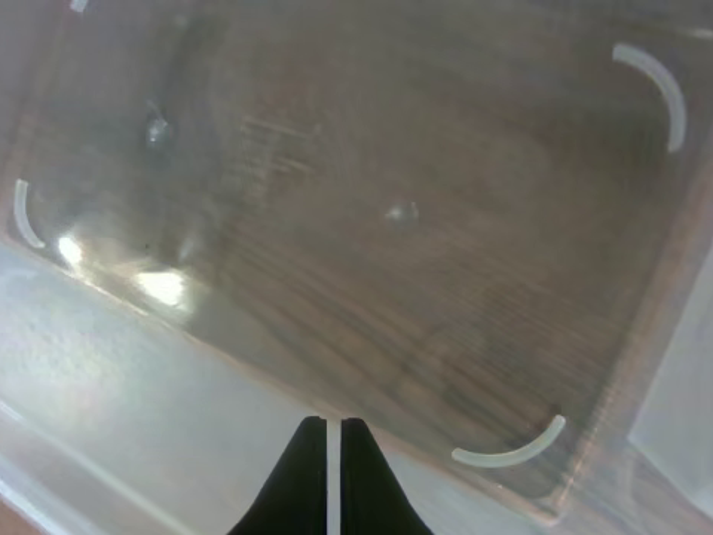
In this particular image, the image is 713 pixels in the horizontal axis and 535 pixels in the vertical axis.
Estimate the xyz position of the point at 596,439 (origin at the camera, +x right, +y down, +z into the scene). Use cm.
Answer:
(7.6, 5.5, 15.7)

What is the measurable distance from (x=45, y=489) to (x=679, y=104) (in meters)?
0.31

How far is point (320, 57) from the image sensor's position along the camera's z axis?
0.19 metres

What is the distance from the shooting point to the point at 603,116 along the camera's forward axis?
0.530ft

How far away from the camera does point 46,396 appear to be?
22.9cm

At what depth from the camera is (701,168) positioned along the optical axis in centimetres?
15.3

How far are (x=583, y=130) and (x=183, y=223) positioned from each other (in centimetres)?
16.1

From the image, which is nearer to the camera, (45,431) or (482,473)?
(482,473)

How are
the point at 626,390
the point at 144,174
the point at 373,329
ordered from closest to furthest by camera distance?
the point at 626,390, the point at 373,329, the point at 144,174

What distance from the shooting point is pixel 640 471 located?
0.501ft

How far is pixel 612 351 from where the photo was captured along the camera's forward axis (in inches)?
6.19

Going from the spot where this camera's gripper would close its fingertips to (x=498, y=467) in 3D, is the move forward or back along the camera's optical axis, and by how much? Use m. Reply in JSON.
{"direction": "forward", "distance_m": 0.070}

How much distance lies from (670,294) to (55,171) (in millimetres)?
269

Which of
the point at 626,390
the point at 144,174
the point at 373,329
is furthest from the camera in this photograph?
the point at 144,174

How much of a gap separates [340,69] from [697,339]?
0.15 m

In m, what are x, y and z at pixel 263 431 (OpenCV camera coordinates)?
(-0.038, 0.066, 0.192)

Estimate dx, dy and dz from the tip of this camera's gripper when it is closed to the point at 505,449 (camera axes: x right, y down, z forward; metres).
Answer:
(0.055, 0.027, 0.070)

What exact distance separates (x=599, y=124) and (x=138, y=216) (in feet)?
0.62

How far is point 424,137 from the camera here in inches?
7.06

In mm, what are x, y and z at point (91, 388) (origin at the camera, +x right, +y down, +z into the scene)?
(-125, 57, 220)

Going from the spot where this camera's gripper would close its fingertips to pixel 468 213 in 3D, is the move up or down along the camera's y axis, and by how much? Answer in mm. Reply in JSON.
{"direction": "up", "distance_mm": 54}

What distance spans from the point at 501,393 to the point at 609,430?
0.111 feet

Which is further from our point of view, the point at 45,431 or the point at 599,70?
the point at 45,431

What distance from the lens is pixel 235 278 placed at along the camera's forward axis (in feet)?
0.66

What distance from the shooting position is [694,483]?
14.9 cm

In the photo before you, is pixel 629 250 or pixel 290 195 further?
pixel 290 195

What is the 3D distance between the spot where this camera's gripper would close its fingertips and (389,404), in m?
0.09
